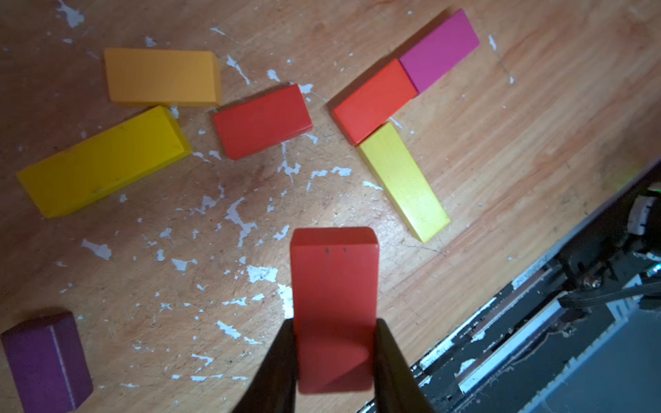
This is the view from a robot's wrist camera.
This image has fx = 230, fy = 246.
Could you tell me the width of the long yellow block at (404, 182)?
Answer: ~3.1 cm
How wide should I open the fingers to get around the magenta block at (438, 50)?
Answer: ~2.8 cm
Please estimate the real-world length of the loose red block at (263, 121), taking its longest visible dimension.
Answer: ~6.1 cm
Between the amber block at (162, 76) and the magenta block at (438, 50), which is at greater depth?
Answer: the magenta block
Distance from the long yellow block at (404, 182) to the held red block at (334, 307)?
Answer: ~11.7 cm
